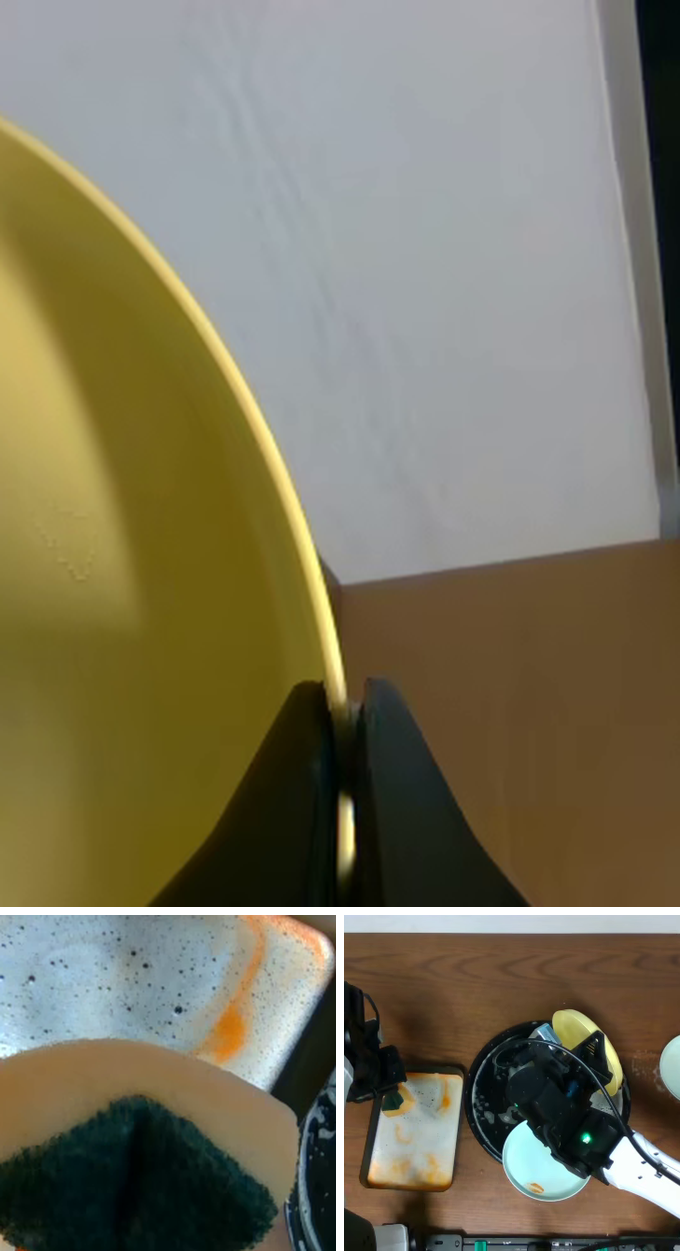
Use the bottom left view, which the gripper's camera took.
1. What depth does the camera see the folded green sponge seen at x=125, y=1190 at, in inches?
2.9 in
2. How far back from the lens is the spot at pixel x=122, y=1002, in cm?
24.1 cm
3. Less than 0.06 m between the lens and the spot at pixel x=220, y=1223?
No
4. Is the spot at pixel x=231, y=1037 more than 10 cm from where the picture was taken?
Yes
